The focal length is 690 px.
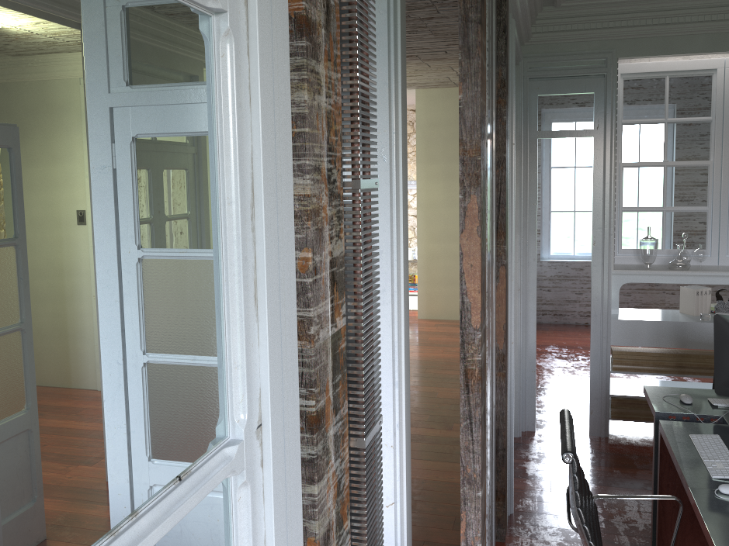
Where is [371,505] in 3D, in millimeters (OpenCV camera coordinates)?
(11, 373, 1121)

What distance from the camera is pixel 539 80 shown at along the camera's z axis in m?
4.75

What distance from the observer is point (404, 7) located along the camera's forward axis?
245 cm

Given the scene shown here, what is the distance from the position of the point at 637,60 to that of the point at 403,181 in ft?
10.7

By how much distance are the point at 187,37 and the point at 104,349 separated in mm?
303

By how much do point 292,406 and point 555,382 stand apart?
18.9 feet

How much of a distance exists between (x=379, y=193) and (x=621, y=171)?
3.16 m

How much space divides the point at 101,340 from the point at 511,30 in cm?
338

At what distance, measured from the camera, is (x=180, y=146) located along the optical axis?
64 centimetres

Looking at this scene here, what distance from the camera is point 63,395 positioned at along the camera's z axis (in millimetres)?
493

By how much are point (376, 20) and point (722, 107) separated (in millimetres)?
3443

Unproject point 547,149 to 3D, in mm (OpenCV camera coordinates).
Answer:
(2283, -1543, 8494)

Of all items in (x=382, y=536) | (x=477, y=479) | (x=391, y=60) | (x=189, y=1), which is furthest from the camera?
(x=391, y=60)

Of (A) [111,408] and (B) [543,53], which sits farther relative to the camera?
(B) [543,53]

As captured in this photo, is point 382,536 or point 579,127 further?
point 579,127

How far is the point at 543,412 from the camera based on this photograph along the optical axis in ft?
18.0

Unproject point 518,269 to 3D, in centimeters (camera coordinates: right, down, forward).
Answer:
(109, -3, 482)

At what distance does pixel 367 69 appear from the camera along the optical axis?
1060 millimetres

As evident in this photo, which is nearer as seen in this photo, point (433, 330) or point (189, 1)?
point (189, 1)

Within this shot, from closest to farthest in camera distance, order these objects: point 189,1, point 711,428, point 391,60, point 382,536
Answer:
point 189,1
point 382,536
point 391,60
point 711,428

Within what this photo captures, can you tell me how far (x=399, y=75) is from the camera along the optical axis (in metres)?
2.42

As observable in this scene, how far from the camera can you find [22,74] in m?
0.44

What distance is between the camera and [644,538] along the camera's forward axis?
361 cm
